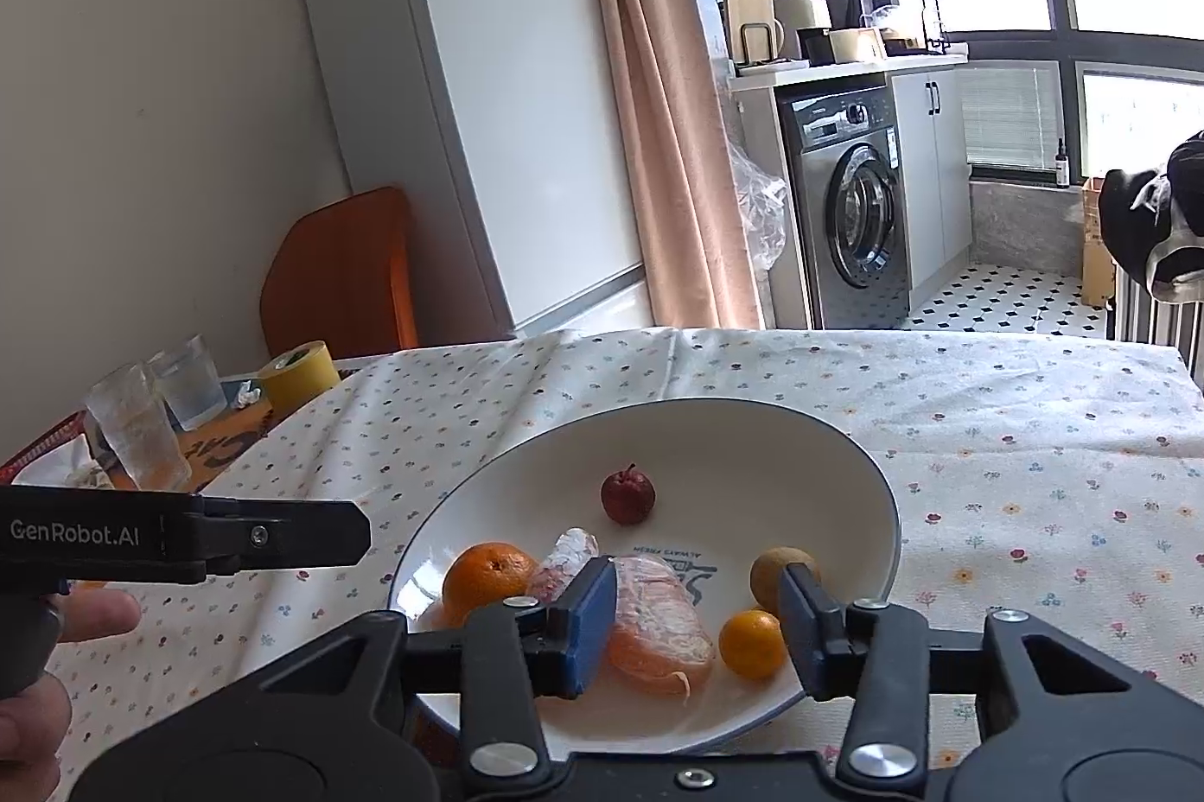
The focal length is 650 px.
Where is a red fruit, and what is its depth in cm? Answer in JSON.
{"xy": [625, 494], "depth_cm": 30.5}
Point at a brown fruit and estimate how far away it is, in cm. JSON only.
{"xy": [760, 588], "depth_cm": 23.9}
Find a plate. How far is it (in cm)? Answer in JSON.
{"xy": [745, 478], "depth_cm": 30.9}
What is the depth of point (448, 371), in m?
0.559
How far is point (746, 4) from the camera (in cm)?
145.7
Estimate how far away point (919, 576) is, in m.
0.252
